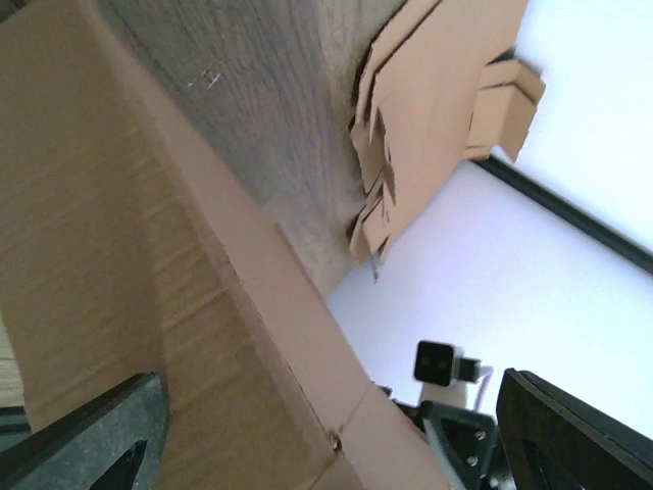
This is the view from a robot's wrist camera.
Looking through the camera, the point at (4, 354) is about 25 centimeters away.
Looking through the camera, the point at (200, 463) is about 9 centimeters away.
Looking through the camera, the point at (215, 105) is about 26 centimeters away.
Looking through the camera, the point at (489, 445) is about 32 centimeters away.
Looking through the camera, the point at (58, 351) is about 10 centimeters away.
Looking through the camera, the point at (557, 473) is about 8 centimeters away.
